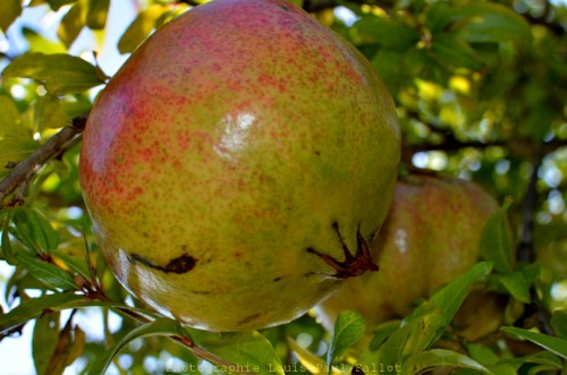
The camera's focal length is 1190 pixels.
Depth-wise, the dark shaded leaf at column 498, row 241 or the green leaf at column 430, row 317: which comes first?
The green leaf.
